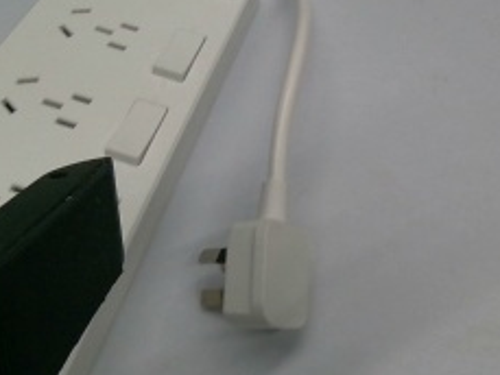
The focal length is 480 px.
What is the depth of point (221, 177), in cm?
20.8
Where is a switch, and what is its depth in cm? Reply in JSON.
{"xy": [127, 147], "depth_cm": 17.8}
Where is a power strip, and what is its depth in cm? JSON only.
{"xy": [94, 86], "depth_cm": 19.3}
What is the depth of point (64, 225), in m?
0.075
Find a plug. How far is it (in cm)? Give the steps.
Position in the image: (265, 260)
Endpoints: (255, 221), (255, 328)
Apparent size = 328 - 221 = 107 px
Real size ≈ 3.5 cm
Distance from the camera = focal length × real size / apparent size = 480 × 3.5 / 107 = 15.7 cm
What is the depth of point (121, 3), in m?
0.218
